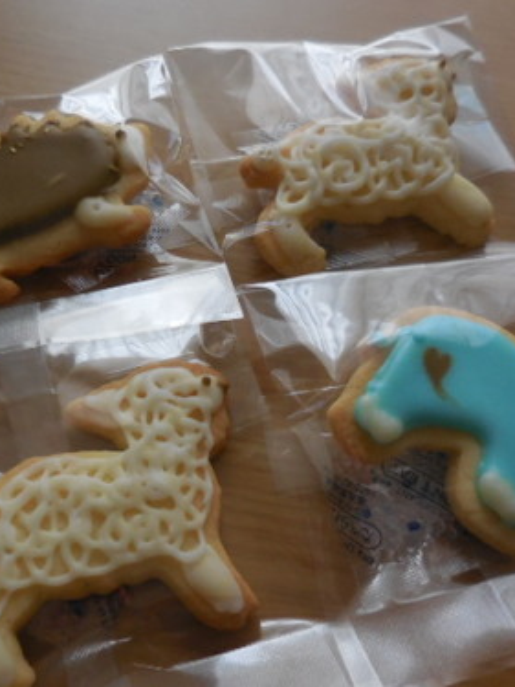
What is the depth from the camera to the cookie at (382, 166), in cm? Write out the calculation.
Edge pixels: (254, 242), (492, 205)
True size parallel to the image plane ≈ 7.3 cm
Size in pixels = √((492 − 254)² + (242 − 205)²) = 241 px
Focal length ≈ 660 px
Depth = focal length × true size ÷ size in pixels = 660 × 7.3 ÷ 241 = 20.0 cm
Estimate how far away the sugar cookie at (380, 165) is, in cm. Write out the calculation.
Edge pixels: (252, 240), (492, 205)
True size parallel to the image plane ≈ 7.3 cm
Size in pixels = √((492 − 252)² + (240 − 205)²) = 243 px
Depth = focal length × true size ÷ size in pixels = 660 × 7.3 ÷ 243 = 19.8 cm
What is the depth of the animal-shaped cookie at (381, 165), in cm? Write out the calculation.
Edge pixels: (252, 239), (491, 203)
True size parallel to the image plane ≈ 7.3 cm
Size in pixels = √((491 − 252)² + (239 − 203)²) = 242 px
Depth = focal length × true size ÷ size in pixels = 660 × 7.3 ÷ 242 = 19.9 cm
